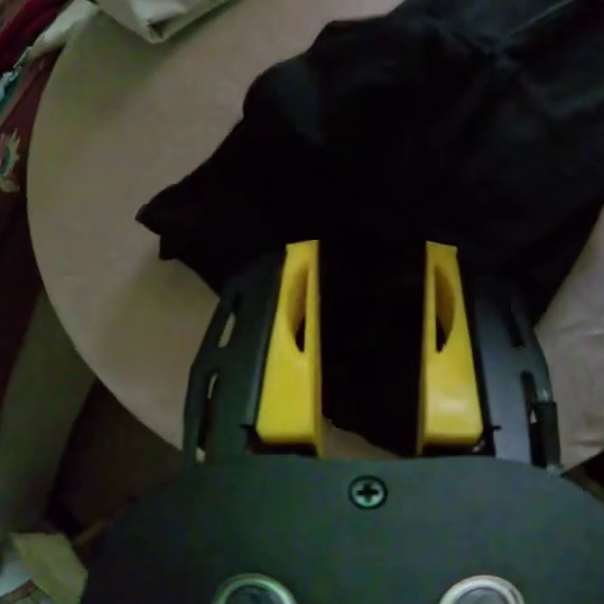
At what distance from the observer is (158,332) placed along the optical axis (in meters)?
0.26

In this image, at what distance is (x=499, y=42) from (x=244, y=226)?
0.31m

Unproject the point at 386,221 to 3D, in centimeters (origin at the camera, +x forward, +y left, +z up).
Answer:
(21.0, -5.9, 5.7)

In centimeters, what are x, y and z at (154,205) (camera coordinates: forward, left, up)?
(22.3, 11.6, 6.8)

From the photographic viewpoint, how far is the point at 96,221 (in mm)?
283

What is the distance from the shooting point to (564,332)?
19.1 cm

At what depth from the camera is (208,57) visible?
0.897 feet

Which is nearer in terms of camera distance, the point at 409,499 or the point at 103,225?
the point at 409,499

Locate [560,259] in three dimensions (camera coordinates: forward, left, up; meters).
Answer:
(0.187, -0.200, 0.027)

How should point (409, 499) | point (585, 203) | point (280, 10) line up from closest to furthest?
point (409, 499), point (585, 203), point (280, 10)

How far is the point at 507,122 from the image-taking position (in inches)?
7.77

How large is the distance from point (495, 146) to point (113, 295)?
0.36 m

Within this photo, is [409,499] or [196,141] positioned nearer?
[409,499]

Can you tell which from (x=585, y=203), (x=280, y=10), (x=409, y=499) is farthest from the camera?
(x=280, y=10)

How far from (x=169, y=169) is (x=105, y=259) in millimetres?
105

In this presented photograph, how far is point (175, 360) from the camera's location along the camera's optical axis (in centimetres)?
25.3

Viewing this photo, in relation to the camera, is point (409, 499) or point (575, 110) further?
point (575, 110)

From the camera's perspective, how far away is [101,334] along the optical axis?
0.27 meters

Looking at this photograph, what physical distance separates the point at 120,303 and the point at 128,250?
4.7 centimetres

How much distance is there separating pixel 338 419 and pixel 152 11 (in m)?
0.43

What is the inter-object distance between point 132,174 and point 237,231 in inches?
5.91

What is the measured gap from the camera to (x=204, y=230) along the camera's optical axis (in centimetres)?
23.1

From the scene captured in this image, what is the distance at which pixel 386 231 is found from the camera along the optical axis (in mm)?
210
